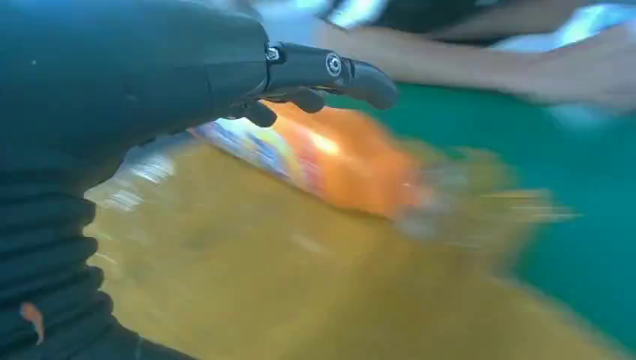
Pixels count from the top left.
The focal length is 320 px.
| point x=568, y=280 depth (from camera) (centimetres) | 20.5 |
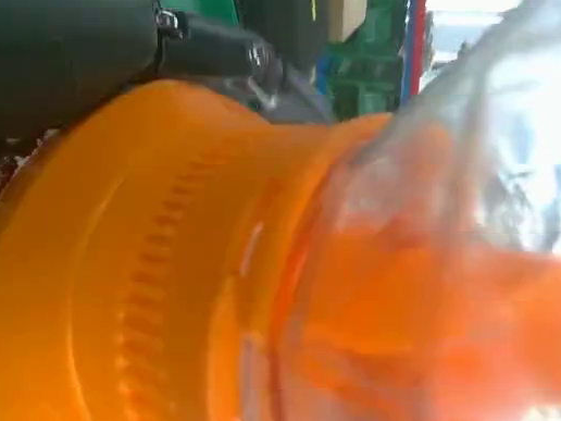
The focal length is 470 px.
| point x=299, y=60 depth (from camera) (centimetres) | 77.5 |
